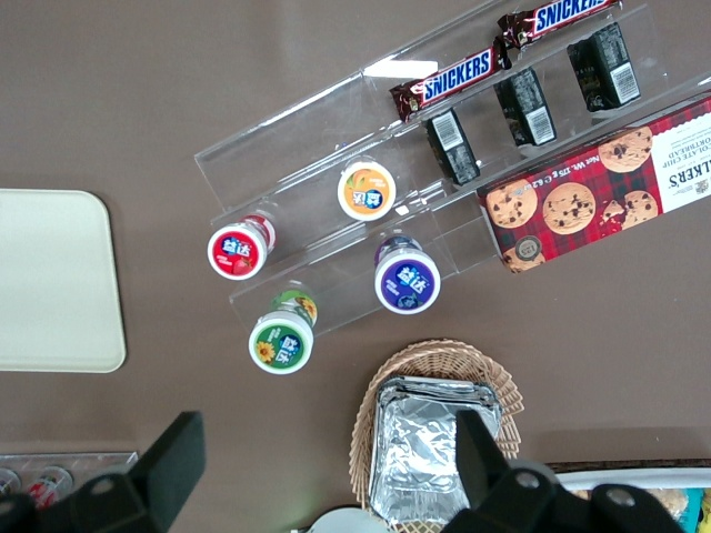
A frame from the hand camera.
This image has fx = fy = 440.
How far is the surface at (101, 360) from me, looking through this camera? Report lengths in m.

The depth is 0.621 meters.

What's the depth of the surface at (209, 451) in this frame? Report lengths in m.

0.673 meters, roughly.

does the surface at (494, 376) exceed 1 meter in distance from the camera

No

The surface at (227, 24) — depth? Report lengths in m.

Its depth is about 0.516 meters.

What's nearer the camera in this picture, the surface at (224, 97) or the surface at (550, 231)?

The surface at (550, 231) is closer to the camera.

